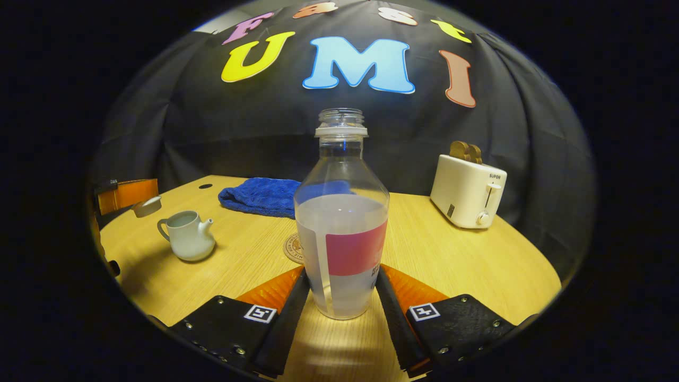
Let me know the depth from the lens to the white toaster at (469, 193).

26.1 centimetres.

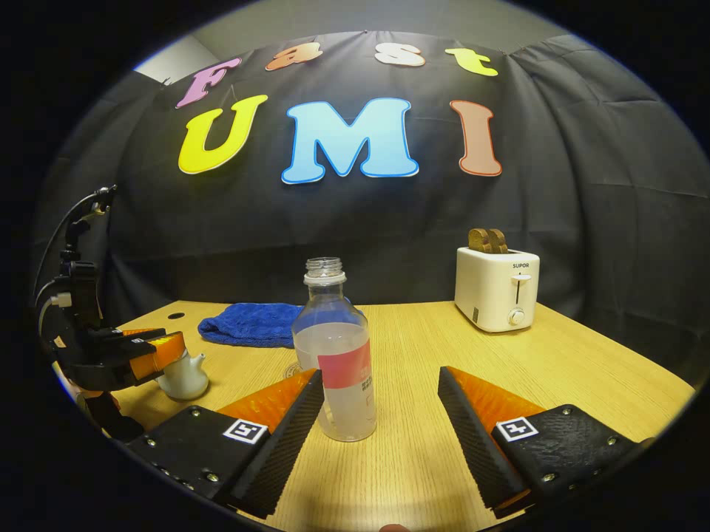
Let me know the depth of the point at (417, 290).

58.3 centimetres.

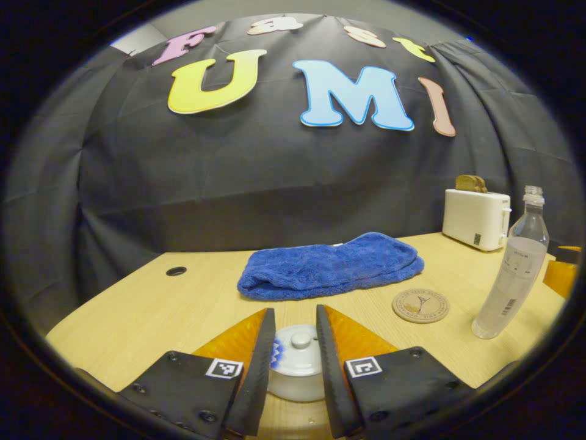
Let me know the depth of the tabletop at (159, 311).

25.3 centimetres.

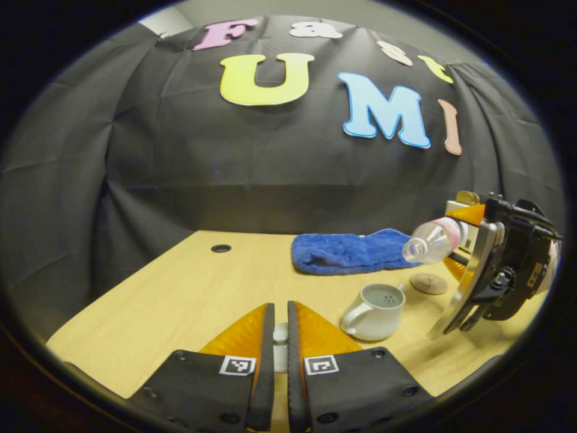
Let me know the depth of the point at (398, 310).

18.8 centimetres.

